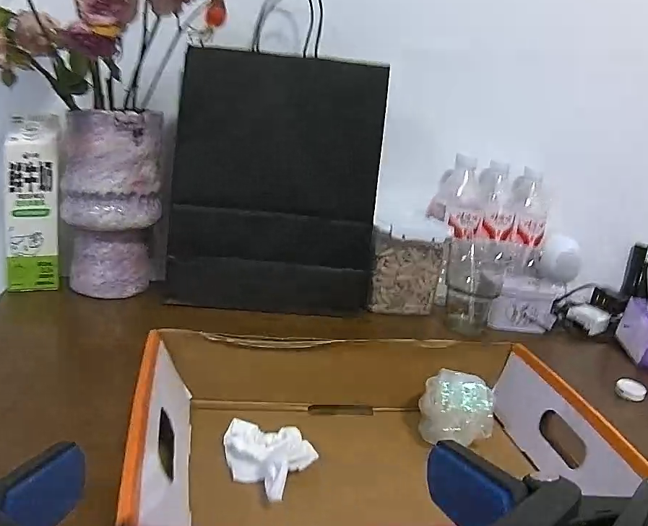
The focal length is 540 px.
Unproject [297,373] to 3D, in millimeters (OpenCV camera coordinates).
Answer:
(-21, 92, 442)

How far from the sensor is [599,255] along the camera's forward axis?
2.885ft

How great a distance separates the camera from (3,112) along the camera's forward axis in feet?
2.136

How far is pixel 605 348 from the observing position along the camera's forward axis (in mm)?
708

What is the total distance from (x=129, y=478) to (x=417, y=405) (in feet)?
0.993

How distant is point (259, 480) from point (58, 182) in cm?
46.9

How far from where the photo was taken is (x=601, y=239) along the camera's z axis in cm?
87.2

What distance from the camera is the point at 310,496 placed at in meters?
0.341

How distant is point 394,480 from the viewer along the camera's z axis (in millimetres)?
372

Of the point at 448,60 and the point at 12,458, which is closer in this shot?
the point at 12,458

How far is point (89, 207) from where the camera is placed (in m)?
0.600

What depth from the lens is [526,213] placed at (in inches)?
31.25

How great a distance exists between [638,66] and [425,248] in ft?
1.826

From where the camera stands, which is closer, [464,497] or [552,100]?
[464,497]

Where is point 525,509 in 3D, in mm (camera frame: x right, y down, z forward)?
(36, 42, 82)

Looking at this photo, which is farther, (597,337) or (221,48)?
(597,337)

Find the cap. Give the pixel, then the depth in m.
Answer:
(631, 387), 0.565 m

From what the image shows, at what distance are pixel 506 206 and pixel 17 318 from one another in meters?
0.690
